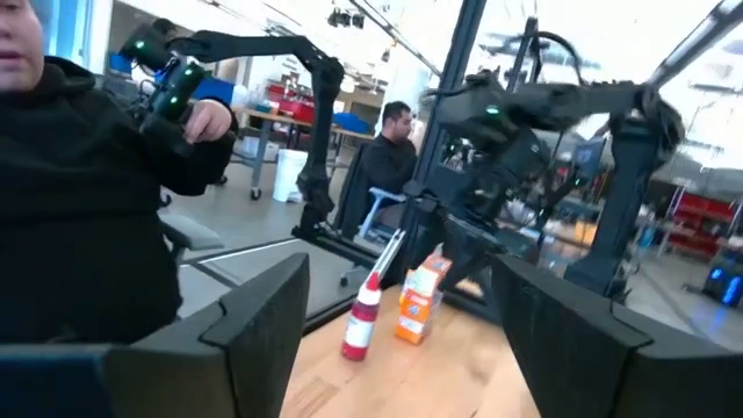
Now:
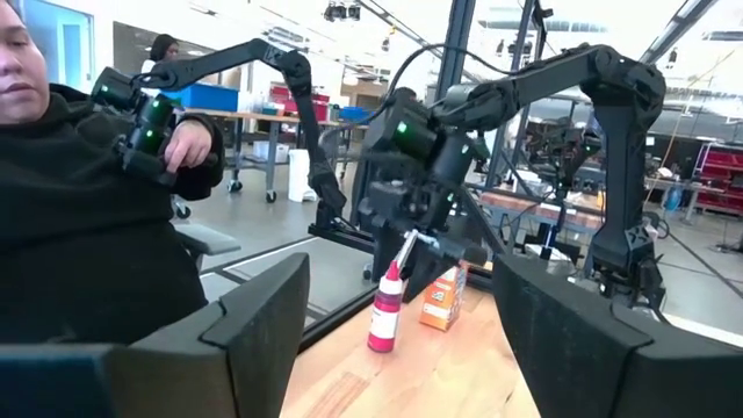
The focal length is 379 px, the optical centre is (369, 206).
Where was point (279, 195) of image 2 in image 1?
[263, 193]
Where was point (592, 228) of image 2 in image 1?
[568, 257]
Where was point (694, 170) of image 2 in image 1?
[668, 210]
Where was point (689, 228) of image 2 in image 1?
[658, 266]
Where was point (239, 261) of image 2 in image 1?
[216, 256]
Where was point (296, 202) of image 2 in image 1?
[280, 202]
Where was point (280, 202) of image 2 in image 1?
[264, 200]
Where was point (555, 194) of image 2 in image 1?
[536, 221]
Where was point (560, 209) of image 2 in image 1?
[538, 236]
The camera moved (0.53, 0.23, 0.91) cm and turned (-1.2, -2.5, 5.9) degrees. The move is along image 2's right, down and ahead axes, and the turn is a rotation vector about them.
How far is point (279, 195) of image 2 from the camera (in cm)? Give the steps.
In image 1: (263, 193)
Lens distortion: small
With the camera's turn undone = (263, 193) rotated by (1.2, 2.5, -5.9) degrees = (279, 195)
Parallax in x = 279 - 279 = 0 px, too small to triangulate
Estimated depth: about 480.5 cm
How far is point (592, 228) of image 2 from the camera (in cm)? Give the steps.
In image 1: (568, 257)
Lens distortion: small
With the camera's turn undone = (568, 257) rotated by (1.2, 2.5, -5.9) degrees = (593, 228)
Parallax in x = 593 - 592 = 1 px, too small to triangulate
Estimated depth: about 168.9 cm
